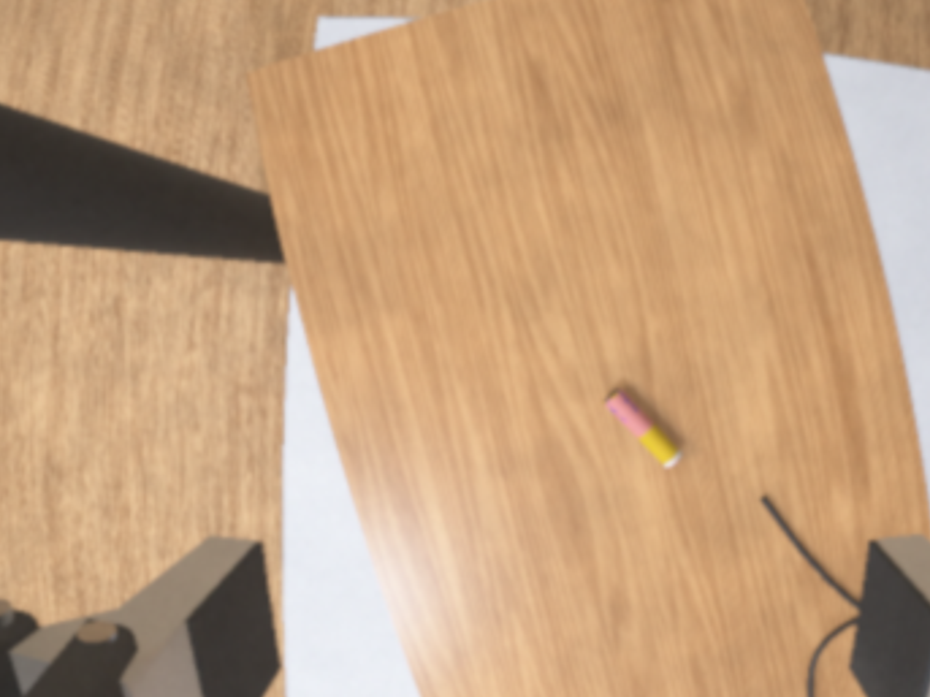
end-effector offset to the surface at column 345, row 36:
left by 10.9 centimeters / up by 14.3 centimeters / forward by 27.4 centimeters
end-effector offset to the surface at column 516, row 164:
left by 2.3 centimeters / up by 7.7 centimeters / forward by 27.0 centimeters
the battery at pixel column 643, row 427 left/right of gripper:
right
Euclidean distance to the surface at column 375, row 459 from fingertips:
27.6 centimeters
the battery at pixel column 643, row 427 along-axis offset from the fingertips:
24.9 centimeters
